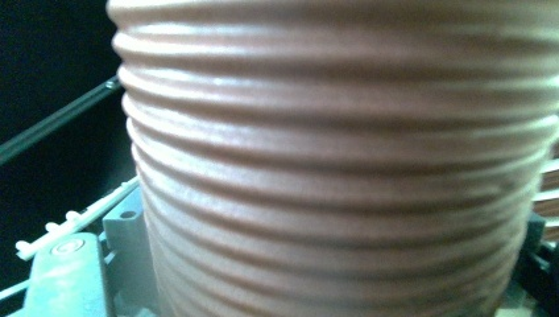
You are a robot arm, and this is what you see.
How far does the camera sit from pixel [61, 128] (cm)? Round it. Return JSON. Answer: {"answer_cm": 91}
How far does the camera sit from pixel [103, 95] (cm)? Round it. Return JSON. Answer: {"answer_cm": 101}
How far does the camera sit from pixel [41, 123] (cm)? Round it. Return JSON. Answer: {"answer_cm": 87}
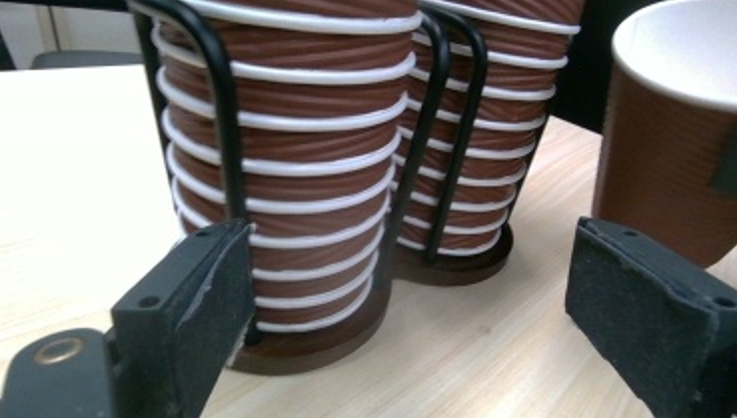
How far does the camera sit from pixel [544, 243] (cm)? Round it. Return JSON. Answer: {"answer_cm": 28}
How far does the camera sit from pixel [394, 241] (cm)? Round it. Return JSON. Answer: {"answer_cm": 19}
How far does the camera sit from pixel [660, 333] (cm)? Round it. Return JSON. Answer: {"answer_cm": 7}
